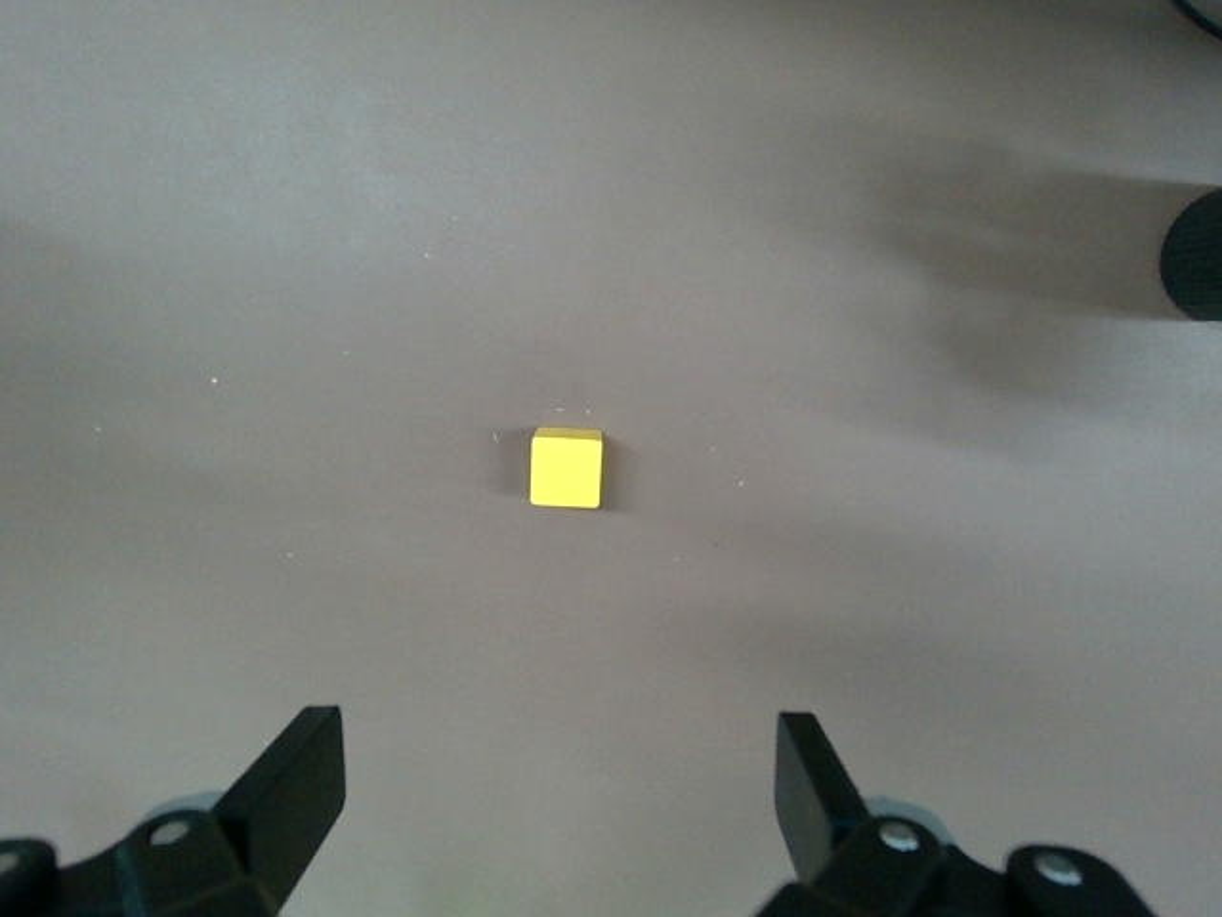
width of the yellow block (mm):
48
